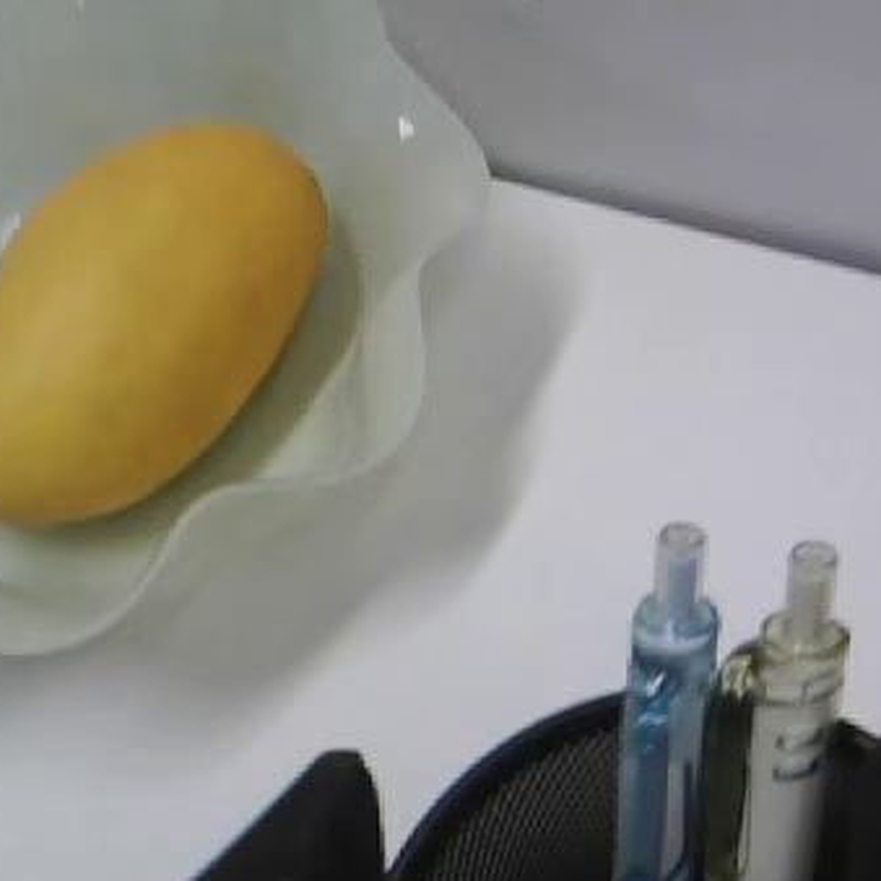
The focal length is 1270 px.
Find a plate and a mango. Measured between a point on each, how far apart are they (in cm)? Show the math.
Plate: pixel (406, 248), depth ≈ 30.6 cm
Mango: pixel (113, 323), depth ≈ 27.8 cm
Offset in the image plane ≈ 6.3 cm
Depth offset = 30.6 − 27.8 = 2.8 cm
Distance = √(offset in the image plane² + depth offset²) = √(6.3² + 2.8²) = 6.9 cm
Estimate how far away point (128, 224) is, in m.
0.285
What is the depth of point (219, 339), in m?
0.292
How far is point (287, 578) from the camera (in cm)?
29.1
